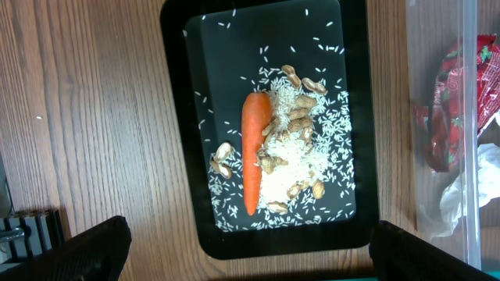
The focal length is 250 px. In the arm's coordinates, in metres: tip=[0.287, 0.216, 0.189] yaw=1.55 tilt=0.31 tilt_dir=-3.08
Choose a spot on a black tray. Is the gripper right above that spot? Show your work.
Black tray: at (187, 117)
Where the gripper would land: (254, 150)
Gap right in the picture ≈ -0.074 m
Gap up in the picture ≈ 0.032 m
Picture right, in the arm's axes = (cos(yaw), sin(yaw)) = (cos(1.55), sin(1.55)) = (0.021, 1.000)
Picture up, in the arm's axes = (-sin(yaw), cos(yaw)) = (-1.000, 0.021)
Move = gap right · picture right + gap up · picture up = -0.074 · (0.021, 1.000) + 0.032 · (-1.000, 0.021) = (-0.034, -0.073) m
New position = tip + move = (0.287, 0.216) + (-0.034, -0.073) = (0.253, 0.143) m
Distance to move = √((-0.034)² + (-0.073)²) = 0.081 m
Lined up (within 0.02 m)? 0.081 ≥ 0.02, so no
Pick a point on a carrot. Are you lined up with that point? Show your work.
Carrot: at (253, 152)
Where the gripper would land: (254, 150)
Gap right in the picture ≈ -0.001 m
Gap up in the picture ≈ -0.002 m
Picture right, in the arm's axes = (cos(yaw), sin(yaw)) = (cos(1.55), sin(1.55)) = (0.021, 1.000)
Picture up, in the arm's axes = (-sin(yaw), cos(yaw)) = (-1.000, 0.021)
Move = gap right · picture right + gap up · picture up = -0.001 · (0.021, 1.000) + (-0.002) · (-1.000, 0.021) = (0.002, -0.001) m
New position = tip + move = (0.287, 0.216) + (0.002, -0.001) = (0.289, 0.215) m
Distance to move = √(0.002² + (-0.001)²) = 0.002 m
Lined up (within 0.02 m)? 0.002 < 0.02, so yes
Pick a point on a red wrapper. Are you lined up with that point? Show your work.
Red wrapper: at (453, 106)
Where the gripper would land: (254, 150)
Gap right in the picture ≈ 0.180 m
Gap up in the picture ≈ 0.047 m
Picture right, in the arm's axes = (cos(yaw), sin(yaw)) = (cos(1.55), sin(1.55)) = (0.021, 1.000)
Picture up, in the arm's axes = (-sin(yaw), cos(yaw)) = (-1.000, 0.021)
Move = gap right · picture right + gap up · picture up = 0.180 · (0.021, 1.000) + 0.047 · (-1.000, 0.021) = (-0.043, 0.181) m
New position = tip + move = (0.287, 0.216) + (-0.043, 0.181) = (0.244, 0.397) m
Distance to move = √((-0.043)² + 0.181²) = 0.186 m
Lined up (within 0.02 m)? 0.186 ≥ 0.02, so no
